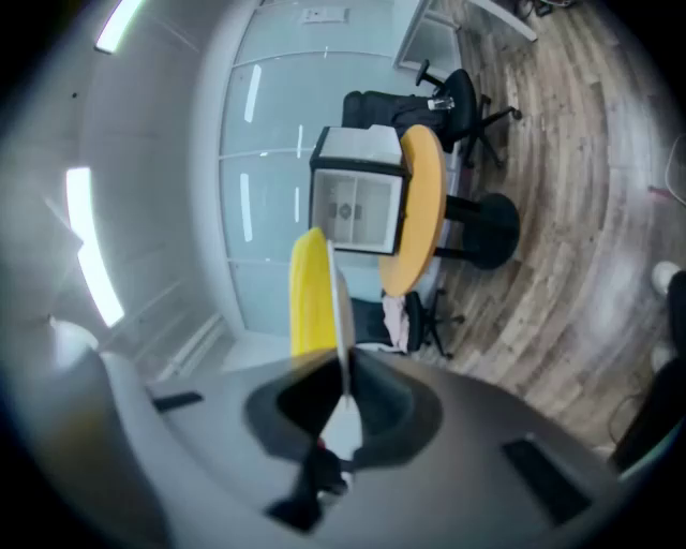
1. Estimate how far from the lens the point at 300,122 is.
103.9 cm.
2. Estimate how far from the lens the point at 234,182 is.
124.0 cm.
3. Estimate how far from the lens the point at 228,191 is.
127.0 cm.
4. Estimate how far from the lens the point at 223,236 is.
144.5 cm.
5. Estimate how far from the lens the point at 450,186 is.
128.0 cm.
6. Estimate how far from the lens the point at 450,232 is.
133.5 cm.
